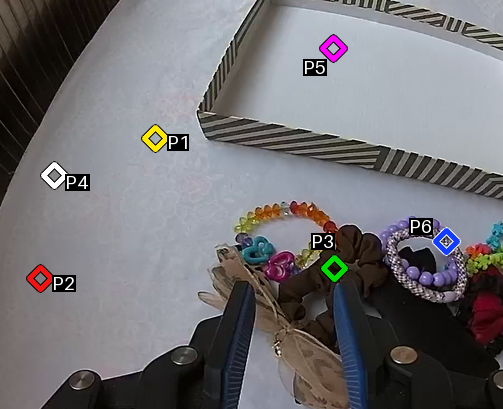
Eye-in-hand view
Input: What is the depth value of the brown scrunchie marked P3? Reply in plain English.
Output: Around 208 millimeters.
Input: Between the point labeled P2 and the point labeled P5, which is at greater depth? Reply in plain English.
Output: The point labeled P5 is further away.
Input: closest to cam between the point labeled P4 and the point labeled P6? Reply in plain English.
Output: The point labeled P6.
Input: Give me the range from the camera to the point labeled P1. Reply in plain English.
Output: The camera is 298 millimeters from the point labeled P1.
